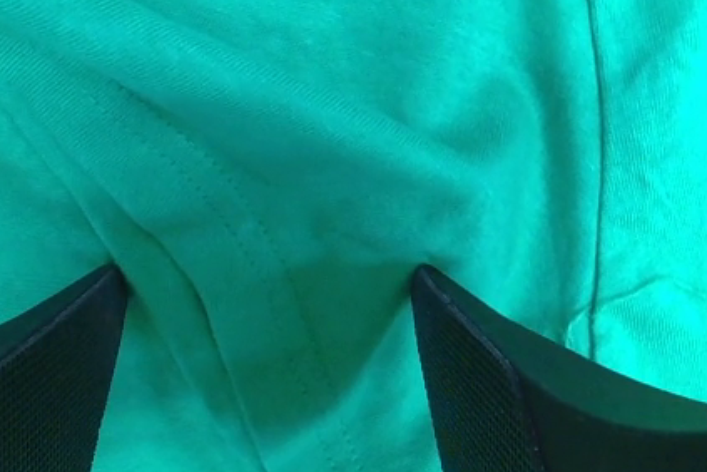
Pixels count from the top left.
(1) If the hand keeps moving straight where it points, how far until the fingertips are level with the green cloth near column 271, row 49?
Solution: Approximately 0.025 m.
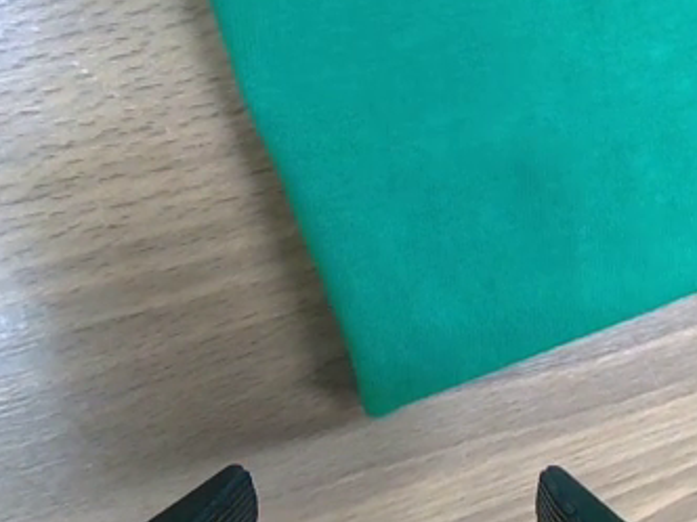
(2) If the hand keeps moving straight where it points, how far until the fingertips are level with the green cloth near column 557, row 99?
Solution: Approximately 0.044 m.
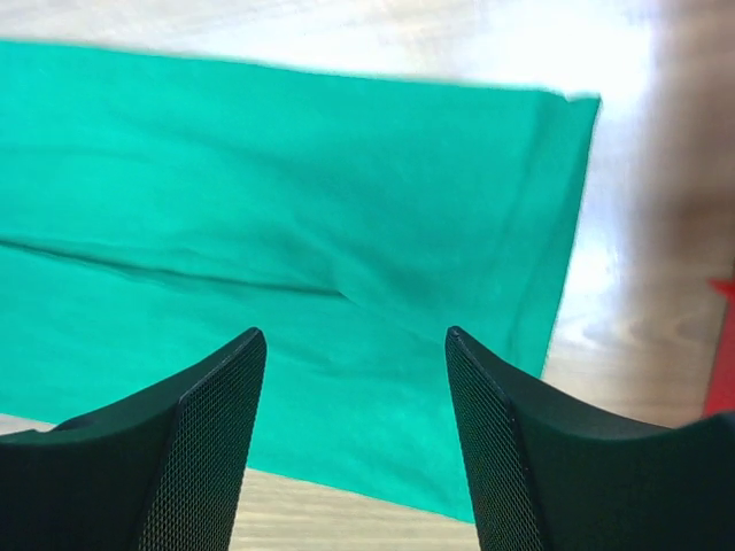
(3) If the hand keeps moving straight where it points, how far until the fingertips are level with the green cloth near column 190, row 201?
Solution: Approximately 0.105 m.
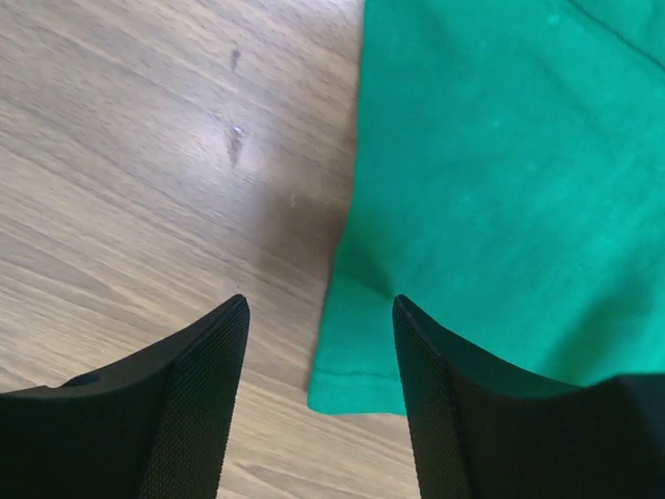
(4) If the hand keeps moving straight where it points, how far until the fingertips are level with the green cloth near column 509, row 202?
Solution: Approximately 0.021 m.
